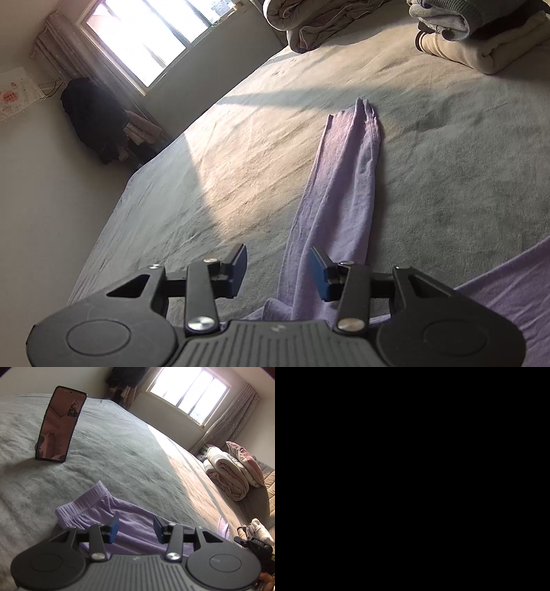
From the camera's viewpoint, the farther of the grey-green bedspread at <120, 450> and the elastic waistband at <80, 503> is the grey-green bedspread.
In camera coordinates, the lilac trousers at <96, 505> has a depth of 19.6cm.
The camera is separated from the phone at <60, 425> by 21.1cm.
Between point <196, 421> and the grey-green bedspread at <120, 450>, the distance is 247.1cm.
